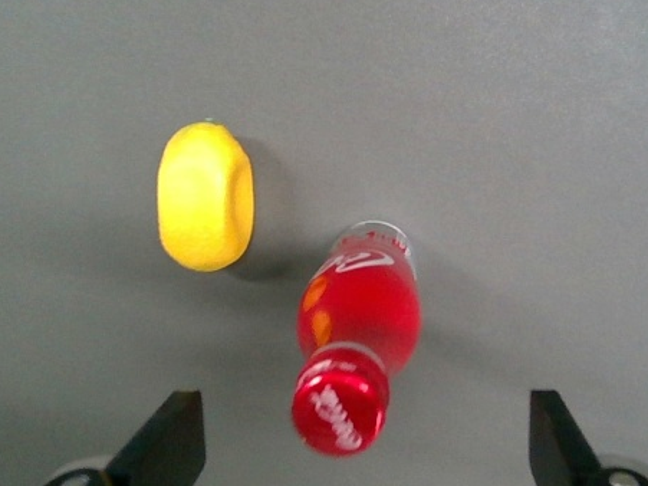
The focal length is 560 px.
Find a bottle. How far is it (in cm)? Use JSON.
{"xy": [361, 302], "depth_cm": 19.2}
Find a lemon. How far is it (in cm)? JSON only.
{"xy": [204, 170], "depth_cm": 26.8}
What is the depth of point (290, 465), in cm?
34.4
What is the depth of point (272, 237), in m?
0.322
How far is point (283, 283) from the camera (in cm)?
32.6
